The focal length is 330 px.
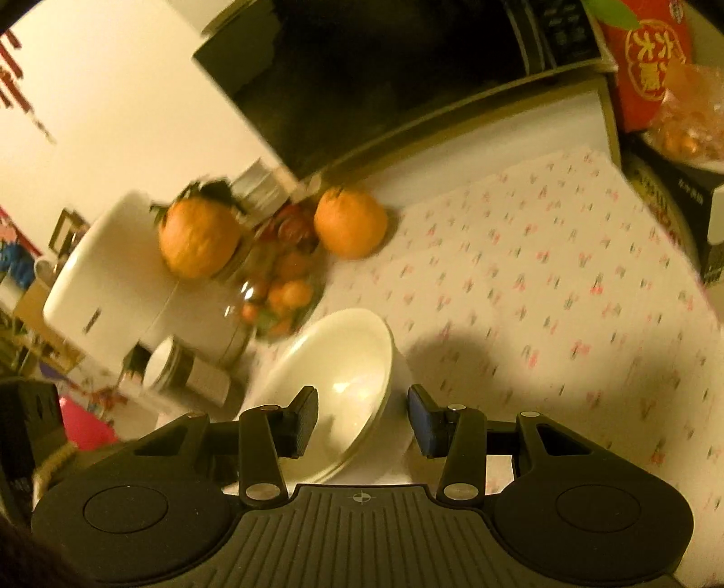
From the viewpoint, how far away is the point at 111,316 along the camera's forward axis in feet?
1.14

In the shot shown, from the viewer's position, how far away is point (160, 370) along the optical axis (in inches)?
13.15

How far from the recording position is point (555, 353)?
0.24 m

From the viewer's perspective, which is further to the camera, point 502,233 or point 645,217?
point 502,233

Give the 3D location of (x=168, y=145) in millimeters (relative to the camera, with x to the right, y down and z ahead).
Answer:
(-414, -355, 569)

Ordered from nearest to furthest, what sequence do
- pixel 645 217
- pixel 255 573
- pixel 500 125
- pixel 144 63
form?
pixel 255 573 → pixel 645 217 → pixel 500 125 → pixel 144 63

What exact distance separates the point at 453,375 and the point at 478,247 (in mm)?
153

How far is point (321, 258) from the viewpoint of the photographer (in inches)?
19.78

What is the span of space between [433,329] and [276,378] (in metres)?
0.17

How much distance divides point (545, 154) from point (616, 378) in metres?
0.35

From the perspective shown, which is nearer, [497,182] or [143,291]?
[143,291]

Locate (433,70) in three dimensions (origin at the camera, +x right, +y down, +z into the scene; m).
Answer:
(0.077, -0.265, 0.296)

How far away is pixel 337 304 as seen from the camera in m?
0.42

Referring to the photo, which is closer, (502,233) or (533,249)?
(533,249)

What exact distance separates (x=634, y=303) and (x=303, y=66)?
0.41 metres

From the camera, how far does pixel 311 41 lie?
10.91 inches

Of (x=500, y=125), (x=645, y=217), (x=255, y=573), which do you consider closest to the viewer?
(x=255, y=573)

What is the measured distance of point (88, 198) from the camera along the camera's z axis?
26.83 inches

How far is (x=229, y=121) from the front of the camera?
1.752ft

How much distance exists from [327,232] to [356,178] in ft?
0.36

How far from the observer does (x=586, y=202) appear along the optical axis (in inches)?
11.80

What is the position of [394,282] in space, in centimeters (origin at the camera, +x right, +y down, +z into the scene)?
(3.7, -3.5, 39.2)

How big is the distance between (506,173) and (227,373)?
464 mm
